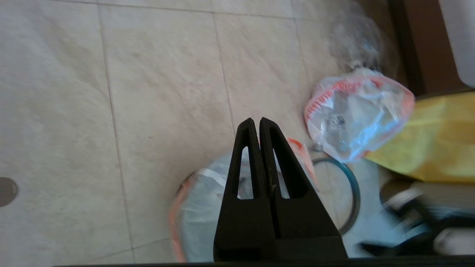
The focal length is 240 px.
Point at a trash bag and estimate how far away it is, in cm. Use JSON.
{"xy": [358, 109], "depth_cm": 66.8}
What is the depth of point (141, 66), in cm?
62.9
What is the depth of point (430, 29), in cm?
78.8
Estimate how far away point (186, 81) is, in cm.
66.9
